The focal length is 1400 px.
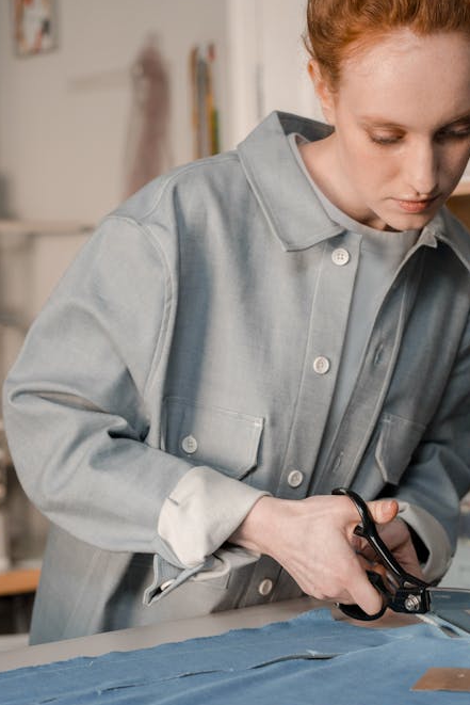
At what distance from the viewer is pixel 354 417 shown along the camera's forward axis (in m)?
1.40

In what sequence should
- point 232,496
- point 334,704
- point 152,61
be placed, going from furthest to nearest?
point 152,61 → point 232,496 → point 334,704

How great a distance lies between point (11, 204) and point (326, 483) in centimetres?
347

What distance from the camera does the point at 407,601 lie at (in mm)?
1168

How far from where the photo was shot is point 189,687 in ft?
3.17

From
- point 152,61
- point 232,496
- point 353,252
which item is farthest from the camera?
point 152,61

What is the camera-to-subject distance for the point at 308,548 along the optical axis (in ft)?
3.74

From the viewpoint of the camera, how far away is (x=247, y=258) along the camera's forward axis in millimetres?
1369

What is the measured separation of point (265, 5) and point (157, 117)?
0.58 meters

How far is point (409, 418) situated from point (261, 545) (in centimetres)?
33

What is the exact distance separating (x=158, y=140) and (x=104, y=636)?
3054mm

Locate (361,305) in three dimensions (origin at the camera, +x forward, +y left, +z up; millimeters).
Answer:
(1400, -127, 47)

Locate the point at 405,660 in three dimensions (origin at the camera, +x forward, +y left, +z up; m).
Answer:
(1.03, -0.13, -0.23)

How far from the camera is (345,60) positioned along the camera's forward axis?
4.09 feet

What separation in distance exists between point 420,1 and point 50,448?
1.68 ft

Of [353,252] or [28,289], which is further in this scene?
[28,289]

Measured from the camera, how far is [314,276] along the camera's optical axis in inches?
54.2

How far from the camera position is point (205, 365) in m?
1.35

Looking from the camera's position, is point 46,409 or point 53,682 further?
point 46,409

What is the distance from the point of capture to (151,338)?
1310 mm

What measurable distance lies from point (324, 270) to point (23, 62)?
3.47 meters

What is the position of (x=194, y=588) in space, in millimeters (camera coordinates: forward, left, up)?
(1323, 39, -224)

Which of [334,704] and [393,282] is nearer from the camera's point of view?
[334,704]
